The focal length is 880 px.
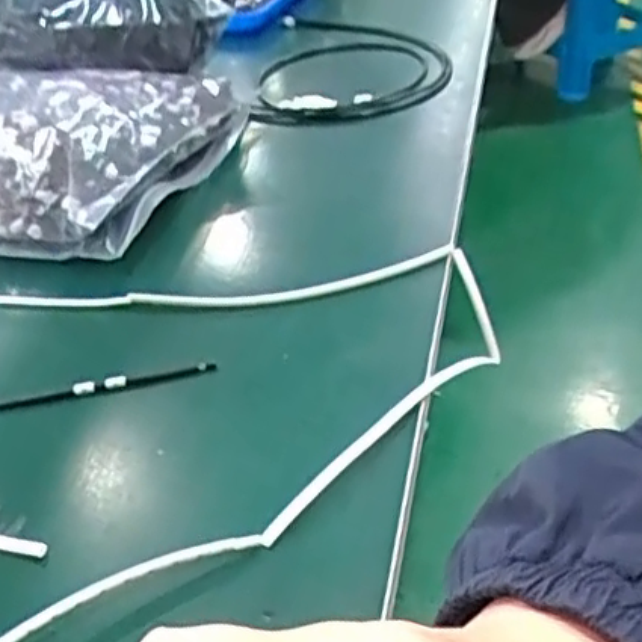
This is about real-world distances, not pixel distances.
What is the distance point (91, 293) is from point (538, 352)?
1232mm

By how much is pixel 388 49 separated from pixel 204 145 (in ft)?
1.115

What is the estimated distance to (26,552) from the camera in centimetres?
49.0

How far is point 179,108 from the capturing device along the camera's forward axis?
86.1 cm

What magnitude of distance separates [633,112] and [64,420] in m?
2.417

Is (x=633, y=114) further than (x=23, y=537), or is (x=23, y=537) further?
(x=633, y=114)

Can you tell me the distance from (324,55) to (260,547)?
32.69 inches

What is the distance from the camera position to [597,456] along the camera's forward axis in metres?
0.294

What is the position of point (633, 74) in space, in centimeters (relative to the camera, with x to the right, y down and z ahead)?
(95.6, -75.1, 274.2)

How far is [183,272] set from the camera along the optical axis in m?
0.795

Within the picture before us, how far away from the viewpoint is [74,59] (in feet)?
2.964

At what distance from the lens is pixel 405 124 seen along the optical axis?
2.941 ft

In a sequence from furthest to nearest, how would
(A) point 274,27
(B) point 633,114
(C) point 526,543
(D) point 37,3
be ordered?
(B) point 633,114
(A) point 274,27
(D) point 37,3
(C) point 526,543

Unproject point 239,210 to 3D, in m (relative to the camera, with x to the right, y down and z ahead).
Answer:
(-0.081, -0.109, 0.881)

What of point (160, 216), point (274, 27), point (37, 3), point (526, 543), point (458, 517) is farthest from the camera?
point (458, 517)

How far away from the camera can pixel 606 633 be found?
214 millimetres

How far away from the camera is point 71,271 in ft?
2.398

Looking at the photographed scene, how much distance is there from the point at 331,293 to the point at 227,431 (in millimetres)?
150

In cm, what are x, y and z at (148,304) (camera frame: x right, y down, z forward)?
(-13.0, -1.2, 67.1)

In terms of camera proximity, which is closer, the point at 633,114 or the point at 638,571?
the point at 638,571

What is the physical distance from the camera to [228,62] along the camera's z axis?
1.181m

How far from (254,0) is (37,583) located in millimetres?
979
